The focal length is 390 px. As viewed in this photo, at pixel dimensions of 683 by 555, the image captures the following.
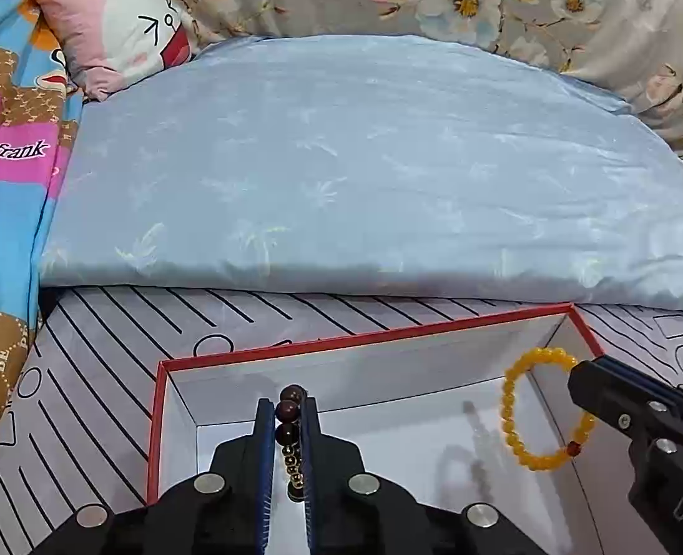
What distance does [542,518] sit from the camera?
16.4 cm

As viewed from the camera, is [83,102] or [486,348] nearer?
[486,348]

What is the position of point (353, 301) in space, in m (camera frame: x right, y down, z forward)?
(0.009, 0.017, 0.272)

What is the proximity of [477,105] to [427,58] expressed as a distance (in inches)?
11.31

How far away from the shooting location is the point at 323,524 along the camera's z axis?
2.47 inches

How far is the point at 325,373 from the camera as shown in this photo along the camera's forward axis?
0.597ft

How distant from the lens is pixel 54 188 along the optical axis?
0.296 m

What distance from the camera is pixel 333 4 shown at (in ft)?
2.498

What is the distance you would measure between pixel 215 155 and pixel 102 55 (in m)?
0.445

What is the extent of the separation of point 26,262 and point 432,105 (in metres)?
0.547

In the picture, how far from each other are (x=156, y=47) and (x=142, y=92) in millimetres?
164

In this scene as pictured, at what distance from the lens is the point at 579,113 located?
26.95 inches

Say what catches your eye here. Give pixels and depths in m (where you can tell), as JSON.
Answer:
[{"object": "red box", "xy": [348, 341], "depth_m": 0.174}, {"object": "yellow bead bracelet", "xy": [539, 404]}]

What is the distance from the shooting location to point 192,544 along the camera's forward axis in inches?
1.94

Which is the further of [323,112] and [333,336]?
[323,112]

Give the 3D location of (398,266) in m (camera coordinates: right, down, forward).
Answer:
(0.038, -0.007, 0.258)

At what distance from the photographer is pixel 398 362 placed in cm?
19.0

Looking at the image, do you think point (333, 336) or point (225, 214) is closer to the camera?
point (333, 336)
